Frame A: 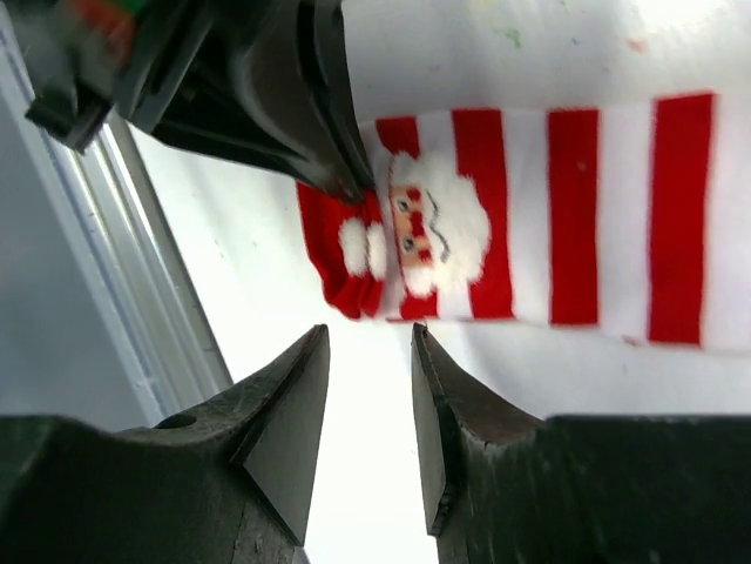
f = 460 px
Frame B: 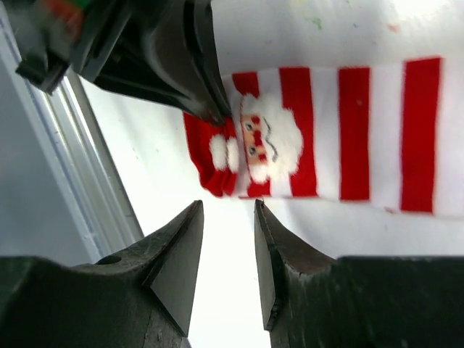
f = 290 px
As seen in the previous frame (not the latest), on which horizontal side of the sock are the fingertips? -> left
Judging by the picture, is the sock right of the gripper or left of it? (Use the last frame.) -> right
